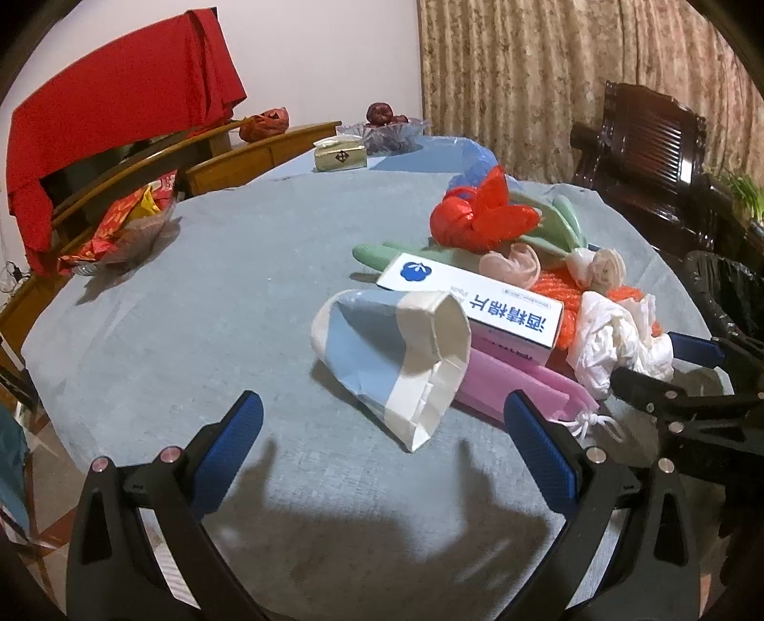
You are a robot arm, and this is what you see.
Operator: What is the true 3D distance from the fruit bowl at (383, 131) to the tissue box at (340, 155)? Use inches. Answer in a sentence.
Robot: The Euclidean distance from the fruit bowl at (383, 131) to the tissue box at (340, 155) measures 6.8 inches.
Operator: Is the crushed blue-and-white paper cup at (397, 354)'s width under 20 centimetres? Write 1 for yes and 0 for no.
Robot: 1
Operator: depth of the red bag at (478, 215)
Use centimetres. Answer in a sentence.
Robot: Along the camera's viewing axis, the red bag at (478, 215) is 18.7 centimetres out.
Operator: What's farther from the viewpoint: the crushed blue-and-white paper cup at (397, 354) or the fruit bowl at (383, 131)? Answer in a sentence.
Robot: As for the crushed blue-and-white paper cup at (397, 354) and the fruit bowl at (383, 131), the farther away is the fruit bowl.
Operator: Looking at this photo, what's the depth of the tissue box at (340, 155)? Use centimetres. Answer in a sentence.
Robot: From the lens, the tissue box at (340, 155) is about 58.3 centimetres away.
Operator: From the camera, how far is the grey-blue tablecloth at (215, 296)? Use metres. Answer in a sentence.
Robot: The grey-blue tablecloth at (215, 296) is at a depth of 0.273 metres.
